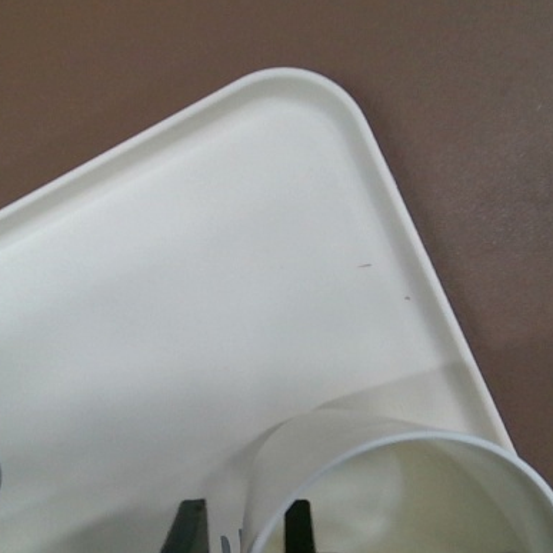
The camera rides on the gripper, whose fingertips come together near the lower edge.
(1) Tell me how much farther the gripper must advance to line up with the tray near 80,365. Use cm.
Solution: 6.0 cm or so.
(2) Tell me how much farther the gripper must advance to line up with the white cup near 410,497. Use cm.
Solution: 2.6 cm or so.
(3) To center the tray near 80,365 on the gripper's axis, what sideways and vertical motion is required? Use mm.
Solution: Shift 67 mm to the left and 38 mm up.
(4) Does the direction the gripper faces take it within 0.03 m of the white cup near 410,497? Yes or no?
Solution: no
